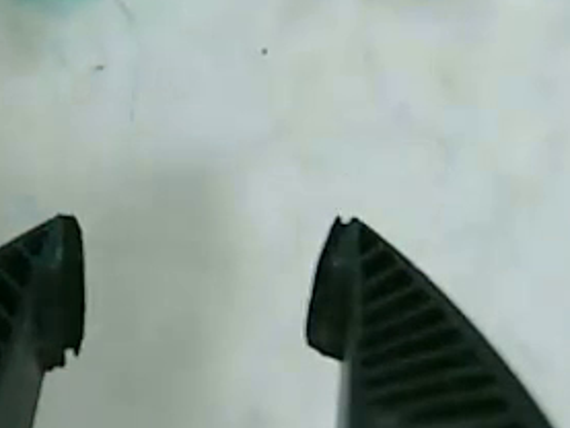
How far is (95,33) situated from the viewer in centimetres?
18.3

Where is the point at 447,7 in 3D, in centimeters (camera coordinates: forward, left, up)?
(20.8, -3.6, 4.6)

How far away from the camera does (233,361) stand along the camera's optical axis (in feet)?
0.61

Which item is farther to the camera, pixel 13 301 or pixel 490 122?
pixel 490 122

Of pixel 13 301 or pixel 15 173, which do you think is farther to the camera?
pixel 15 173

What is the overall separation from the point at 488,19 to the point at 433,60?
1.7 cm

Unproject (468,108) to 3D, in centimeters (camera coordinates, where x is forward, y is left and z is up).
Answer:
(20.8, -4.0, 2.3)

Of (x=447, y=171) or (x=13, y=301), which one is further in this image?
(x=447, y=171)

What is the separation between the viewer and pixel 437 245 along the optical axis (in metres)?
0.20

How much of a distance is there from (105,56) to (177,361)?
62 millimetres

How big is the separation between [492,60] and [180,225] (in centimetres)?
8.0

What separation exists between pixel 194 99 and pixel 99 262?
0.04 metres

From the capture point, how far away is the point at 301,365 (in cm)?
19.1

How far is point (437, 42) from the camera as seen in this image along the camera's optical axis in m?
0.21

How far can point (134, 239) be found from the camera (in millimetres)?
182

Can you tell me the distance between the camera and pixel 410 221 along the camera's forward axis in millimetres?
202

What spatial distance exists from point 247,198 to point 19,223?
4.6 cm

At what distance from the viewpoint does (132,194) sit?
0.18m

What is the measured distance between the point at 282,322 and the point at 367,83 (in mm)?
54

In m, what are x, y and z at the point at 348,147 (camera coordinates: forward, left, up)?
(0.199, -0.013, 0.014)

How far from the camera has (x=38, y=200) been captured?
0.18 meters
